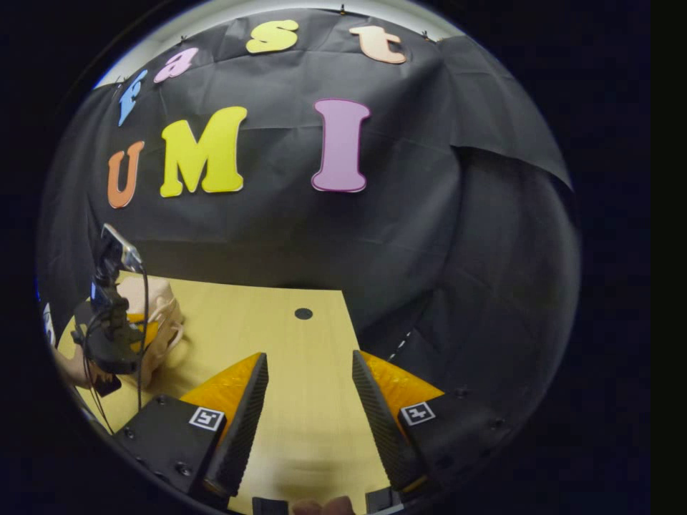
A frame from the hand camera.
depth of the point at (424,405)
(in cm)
Around 7.5cm
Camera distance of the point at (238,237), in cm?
Around 73.9cm
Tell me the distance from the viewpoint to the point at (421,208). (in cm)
Around 81.4cm
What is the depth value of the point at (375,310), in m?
Around 0.950m
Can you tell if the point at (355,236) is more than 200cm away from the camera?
No
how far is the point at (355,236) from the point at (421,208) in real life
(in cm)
Around 27.4cm
